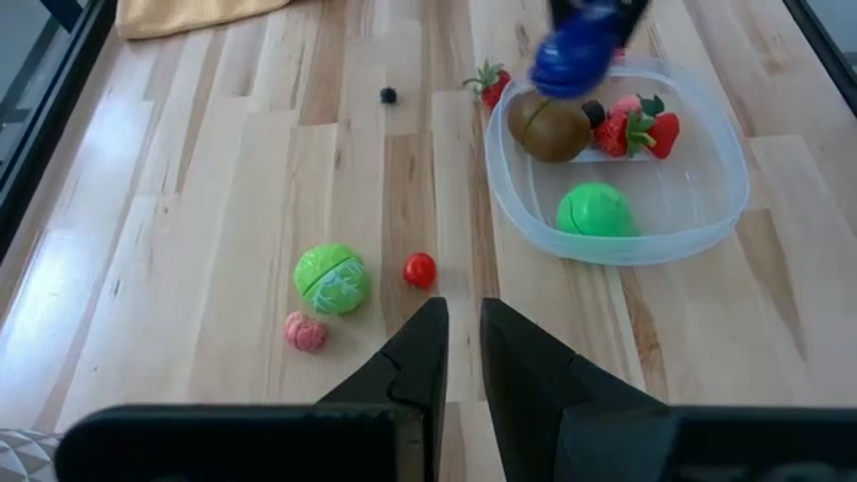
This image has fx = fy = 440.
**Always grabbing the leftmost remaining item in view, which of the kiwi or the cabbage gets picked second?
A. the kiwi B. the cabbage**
A. the kiwi

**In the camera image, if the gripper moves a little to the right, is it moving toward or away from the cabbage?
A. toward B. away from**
B. away from

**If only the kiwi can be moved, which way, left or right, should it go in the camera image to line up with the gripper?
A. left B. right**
A. left

